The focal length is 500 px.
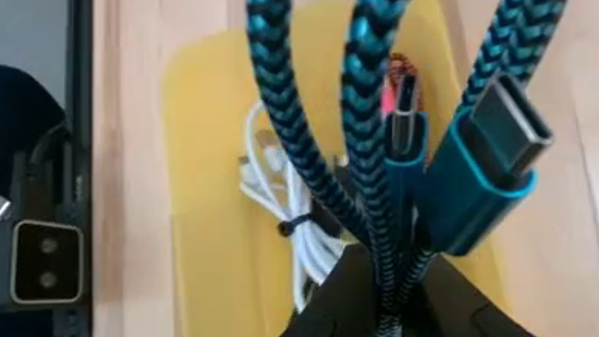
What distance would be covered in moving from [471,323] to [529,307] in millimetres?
179

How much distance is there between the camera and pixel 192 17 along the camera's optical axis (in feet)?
1.066

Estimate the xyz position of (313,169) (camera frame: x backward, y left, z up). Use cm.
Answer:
(-7.6, -0.2, 0.0)

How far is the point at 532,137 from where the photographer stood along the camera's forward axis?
60 millimetres

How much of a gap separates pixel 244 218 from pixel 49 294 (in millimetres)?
112

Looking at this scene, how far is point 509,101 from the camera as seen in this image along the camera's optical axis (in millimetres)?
63

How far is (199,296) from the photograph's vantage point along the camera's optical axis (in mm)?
226

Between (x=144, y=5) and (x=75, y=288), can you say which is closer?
(x=75, y=288)

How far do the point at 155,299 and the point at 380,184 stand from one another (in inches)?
9.68

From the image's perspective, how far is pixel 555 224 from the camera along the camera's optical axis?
0.224 metres

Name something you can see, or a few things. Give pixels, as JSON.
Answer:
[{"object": "teal-blue braided USB-C cable", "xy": [380, 72]}, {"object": "white cable", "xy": [288, 196]}]

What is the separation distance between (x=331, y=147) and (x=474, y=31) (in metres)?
0.097

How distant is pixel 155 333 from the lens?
28.2cm

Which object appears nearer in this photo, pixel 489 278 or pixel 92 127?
pixel 489 278

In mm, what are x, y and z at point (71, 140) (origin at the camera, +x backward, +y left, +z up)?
(-334, 150, 18)

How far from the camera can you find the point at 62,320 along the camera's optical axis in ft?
0.989

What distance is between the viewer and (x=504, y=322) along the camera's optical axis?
0.067 m

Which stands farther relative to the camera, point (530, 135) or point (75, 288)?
point (75, 288)
